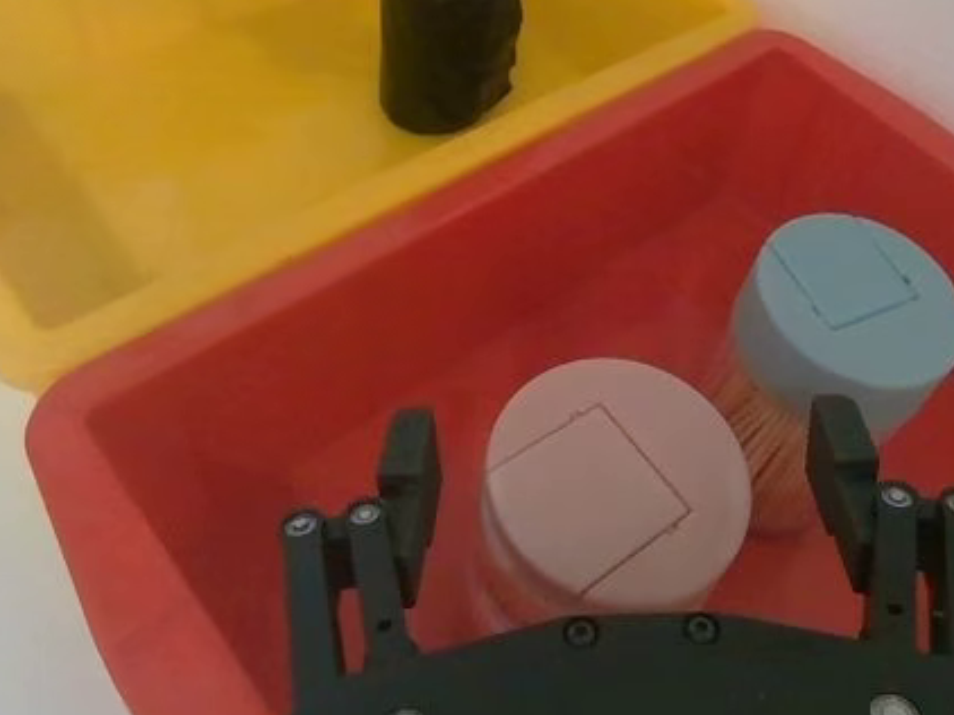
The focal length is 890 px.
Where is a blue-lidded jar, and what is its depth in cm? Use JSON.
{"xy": [851, 317], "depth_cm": 19.7}
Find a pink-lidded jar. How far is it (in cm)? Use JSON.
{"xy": [595, 503], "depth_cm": 15.6}
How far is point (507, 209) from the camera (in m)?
0.230
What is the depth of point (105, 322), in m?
0.181
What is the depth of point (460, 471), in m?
0.249
